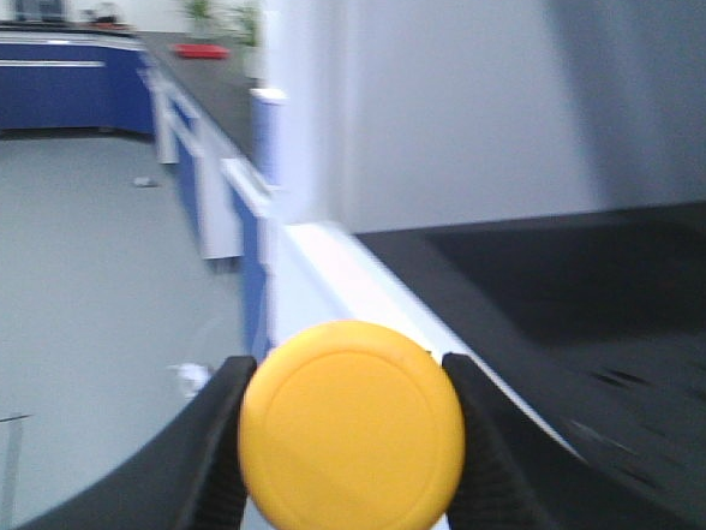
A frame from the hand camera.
[request] How far off is the yellow push-button switch seen at (351, 436) from whoever took this picture?
[reply] 3.9 in, roughly.
[request] Is the separation between point (363, 483) and the camera under 7 in? Write 1 for yes and 0 for no.
[reply] 1
[request] Guess how far point (537, 433) is from the lens.
[reply] Maybe 3.6 in.
[request] is the camera less than 20 in away from point (629, 287)
Write 1 for yes and 0 for no.
[reply] 0
[request] How far away from the viewer does point (75, 252) sit?
[reply] The depth is 92.3 in.
